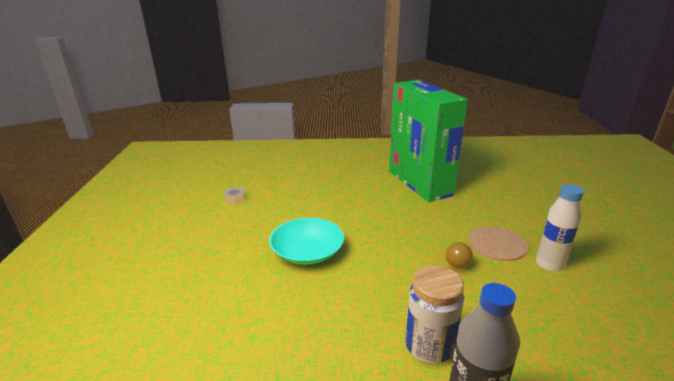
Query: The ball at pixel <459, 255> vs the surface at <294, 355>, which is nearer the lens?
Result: The surface at <294, 355>
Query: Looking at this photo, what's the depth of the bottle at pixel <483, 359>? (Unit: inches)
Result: 15.6 in
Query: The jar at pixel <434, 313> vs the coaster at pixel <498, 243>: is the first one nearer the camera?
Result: Yes
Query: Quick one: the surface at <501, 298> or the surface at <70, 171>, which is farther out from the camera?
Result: The surface at <70, 171>
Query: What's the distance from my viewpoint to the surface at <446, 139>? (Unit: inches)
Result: 32.2 in
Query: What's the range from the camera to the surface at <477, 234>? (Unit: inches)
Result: 30.2 in
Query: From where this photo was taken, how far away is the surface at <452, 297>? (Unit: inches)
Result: 18.8 in
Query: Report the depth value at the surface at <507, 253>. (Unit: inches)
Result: 28.3 in
